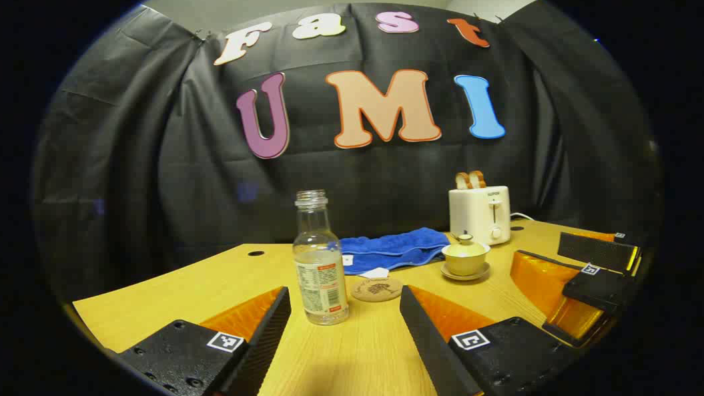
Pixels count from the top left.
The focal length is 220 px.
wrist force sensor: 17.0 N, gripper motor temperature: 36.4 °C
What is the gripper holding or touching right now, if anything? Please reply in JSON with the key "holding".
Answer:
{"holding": null}
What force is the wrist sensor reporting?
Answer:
The wrist force sensor reports 17.0 N.
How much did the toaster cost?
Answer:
Can't tell from the photo.
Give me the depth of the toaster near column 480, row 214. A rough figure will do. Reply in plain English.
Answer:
In camera coordinates, the toaster near column 480, row 214 has a depth of 45 cm.
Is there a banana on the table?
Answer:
No, there isn't.
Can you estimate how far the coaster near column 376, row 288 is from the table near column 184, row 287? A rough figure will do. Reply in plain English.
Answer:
Between the table near column 184, row 287 and the coaster near column 376, row 288, the distance is 43 cm.
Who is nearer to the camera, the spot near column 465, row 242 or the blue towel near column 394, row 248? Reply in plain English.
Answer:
Comparing the spot near column 465, row 242 and the blue towel near column 394, row 248, the smaller distance from the camera belongs to the spot near column 465, row 242.
